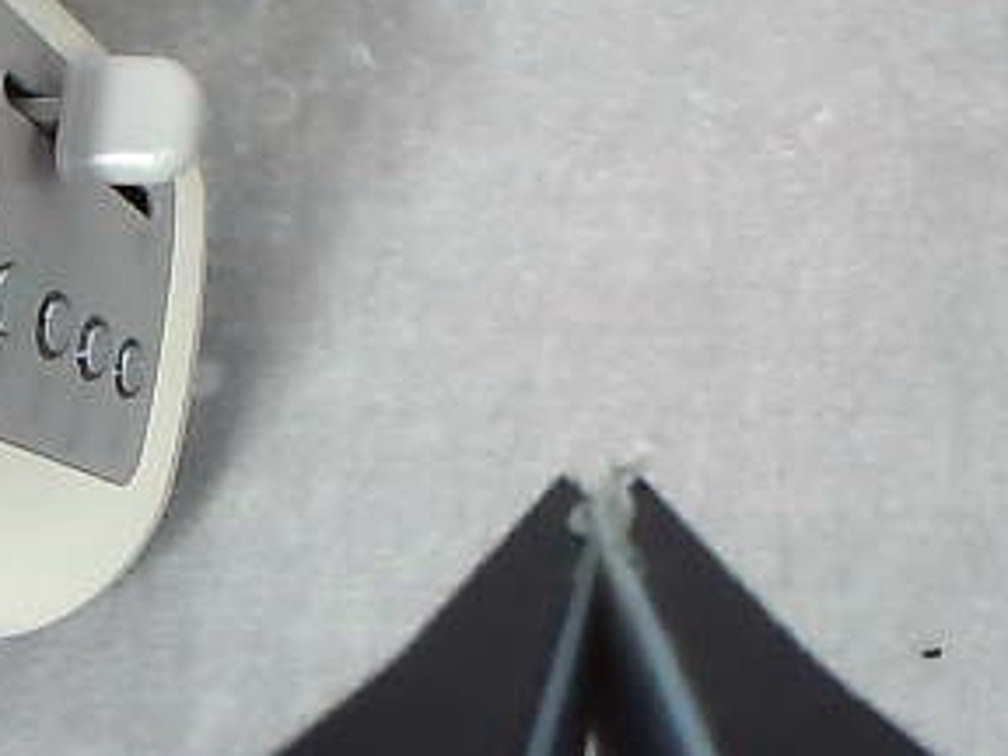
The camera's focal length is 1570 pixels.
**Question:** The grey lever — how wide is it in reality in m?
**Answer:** 0.036 m.

